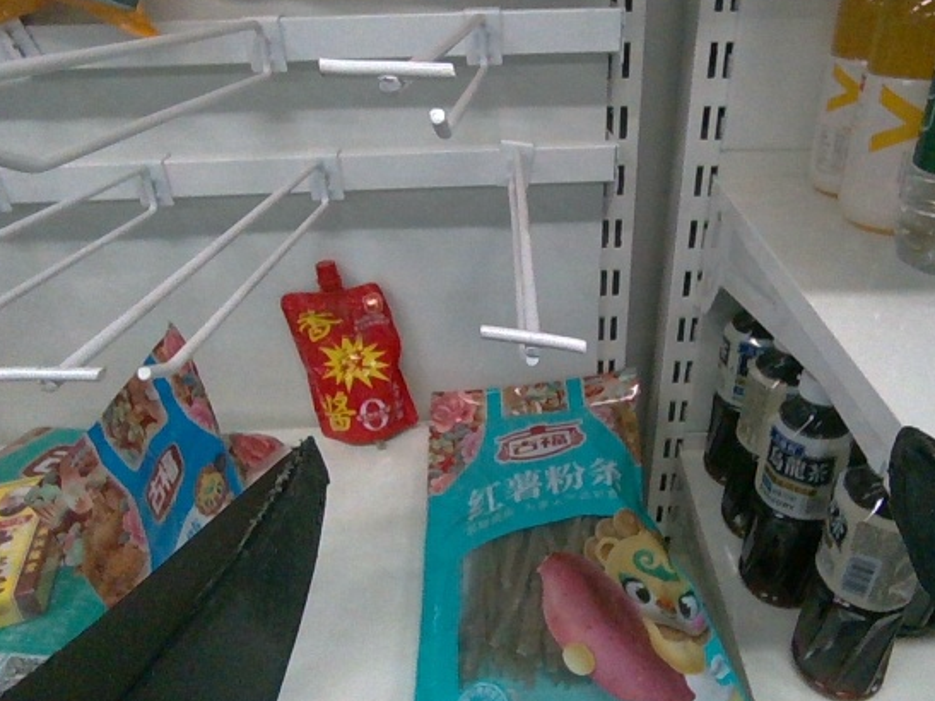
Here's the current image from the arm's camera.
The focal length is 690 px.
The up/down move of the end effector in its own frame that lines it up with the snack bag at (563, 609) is 30.4 cm down.
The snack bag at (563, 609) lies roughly 36.5 cm from the fingertips.
